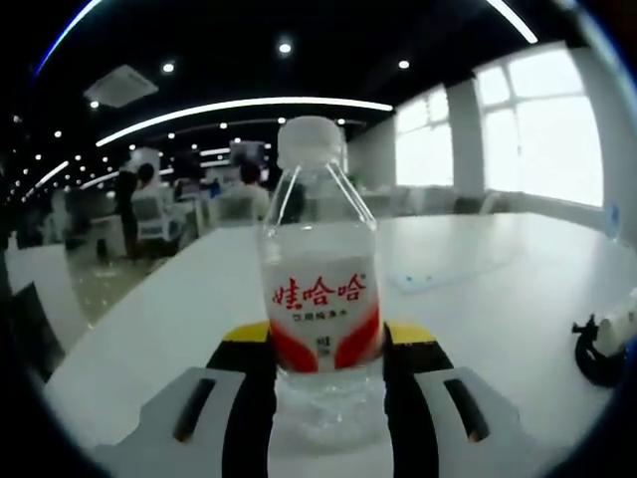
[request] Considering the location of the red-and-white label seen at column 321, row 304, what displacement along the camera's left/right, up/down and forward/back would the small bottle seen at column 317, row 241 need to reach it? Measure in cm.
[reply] right by 0.2; down by 2.3; back by 0.4
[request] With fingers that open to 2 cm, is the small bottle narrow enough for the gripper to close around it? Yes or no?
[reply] No.
